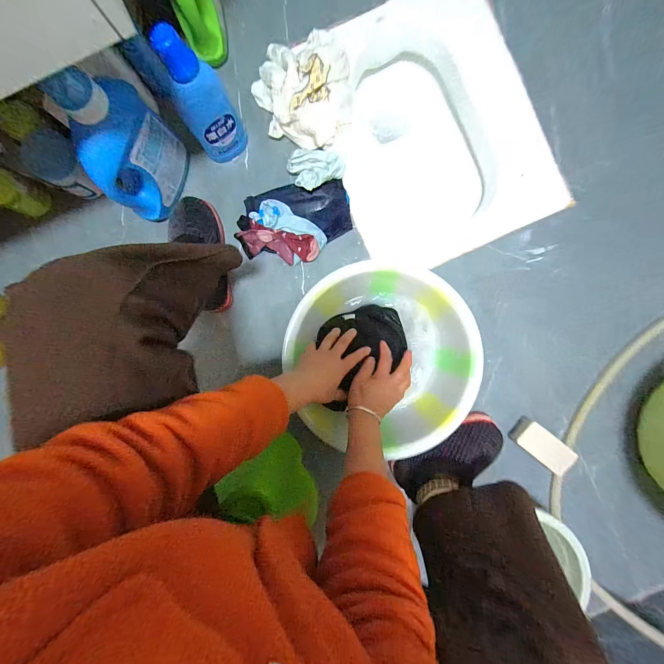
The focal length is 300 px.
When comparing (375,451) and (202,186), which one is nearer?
(375,451)

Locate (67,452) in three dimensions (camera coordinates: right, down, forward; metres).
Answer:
(-0.173, 0.079, 0.198)

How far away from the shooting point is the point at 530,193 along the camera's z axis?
2.133 feet

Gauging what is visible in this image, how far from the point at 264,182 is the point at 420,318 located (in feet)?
1.46

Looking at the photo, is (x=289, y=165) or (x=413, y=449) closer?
(x=413, y=449)

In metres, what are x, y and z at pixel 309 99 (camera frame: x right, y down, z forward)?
(-0.045, -0.456, 0.593)

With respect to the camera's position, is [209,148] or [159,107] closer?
[209,148]

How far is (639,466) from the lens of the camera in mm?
641

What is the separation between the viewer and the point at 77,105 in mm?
413

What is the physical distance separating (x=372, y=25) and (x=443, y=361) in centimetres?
72.9

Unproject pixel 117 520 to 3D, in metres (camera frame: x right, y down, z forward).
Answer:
(-0.130, 0.114, 0.184)

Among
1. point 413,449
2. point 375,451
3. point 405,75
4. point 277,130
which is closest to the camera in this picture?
point 375,451

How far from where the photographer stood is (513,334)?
2.178ft

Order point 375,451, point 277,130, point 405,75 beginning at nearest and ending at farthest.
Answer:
point 375,451 < point 277,130 < point 405,75

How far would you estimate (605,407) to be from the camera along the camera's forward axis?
64.8cm

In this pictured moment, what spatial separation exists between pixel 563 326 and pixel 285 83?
2.509ft

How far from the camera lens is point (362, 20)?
63.9 cm

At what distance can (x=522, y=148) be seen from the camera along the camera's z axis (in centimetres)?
65.1

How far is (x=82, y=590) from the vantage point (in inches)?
4.72

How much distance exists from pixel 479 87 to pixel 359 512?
845mm

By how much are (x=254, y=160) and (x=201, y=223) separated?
0.629 ft

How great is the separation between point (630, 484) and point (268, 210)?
95.3cm

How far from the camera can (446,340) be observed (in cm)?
59.2
